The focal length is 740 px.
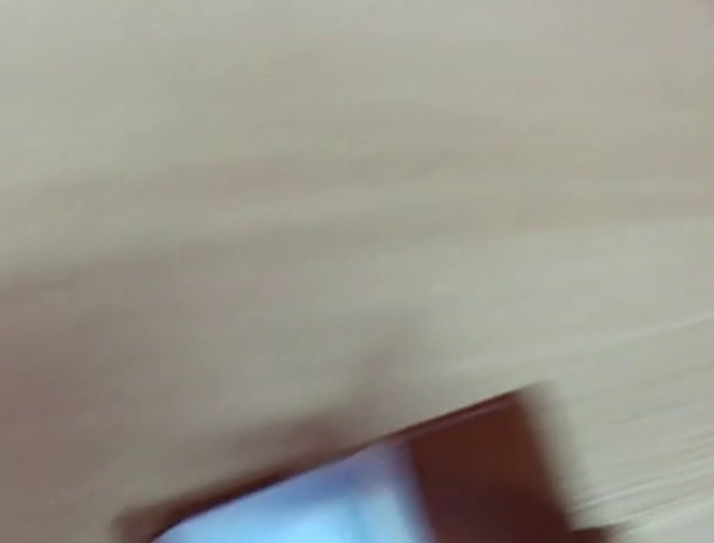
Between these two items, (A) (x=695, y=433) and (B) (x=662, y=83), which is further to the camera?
(B) (x=662, y=83)

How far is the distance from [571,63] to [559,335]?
5.41 inches

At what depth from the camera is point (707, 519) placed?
0.920 feet

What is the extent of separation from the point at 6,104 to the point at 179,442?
13.4 cm

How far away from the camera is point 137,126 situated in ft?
0.814

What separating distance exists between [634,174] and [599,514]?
15.8 cm

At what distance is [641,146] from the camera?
0.333 m

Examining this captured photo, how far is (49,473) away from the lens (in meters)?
0.203

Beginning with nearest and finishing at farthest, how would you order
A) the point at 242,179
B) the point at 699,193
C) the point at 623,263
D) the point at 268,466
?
the point at 268,466 → the point at 242,179 → the point at 623,263 → the point at 699,193

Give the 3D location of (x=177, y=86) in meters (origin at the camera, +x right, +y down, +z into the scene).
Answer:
(-0.067, -0.068, 0.258)

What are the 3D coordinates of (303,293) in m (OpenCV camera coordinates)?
(-0.018, 0.007, 0.251)

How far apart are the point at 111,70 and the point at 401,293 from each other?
13.7cm

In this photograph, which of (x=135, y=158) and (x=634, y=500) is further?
(x=634, y=500)

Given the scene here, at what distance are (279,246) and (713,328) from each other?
0.670ft

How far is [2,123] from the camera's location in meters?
0.231

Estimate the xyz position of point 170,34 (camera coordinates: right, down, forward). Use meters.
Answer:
(-0.074, -0.091, 0.264)

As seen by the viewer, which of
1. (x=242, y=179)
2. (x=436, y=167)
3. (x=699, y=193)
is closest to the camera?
(x=242, y=179)

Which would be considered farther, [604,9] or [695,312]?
[604,9]

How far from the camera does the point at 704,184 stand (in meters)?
0.344

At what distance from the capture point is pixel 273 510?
214 millimetres

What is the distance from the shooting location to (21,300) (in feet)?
0.711

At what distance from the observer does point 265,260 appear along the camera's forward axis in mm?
250
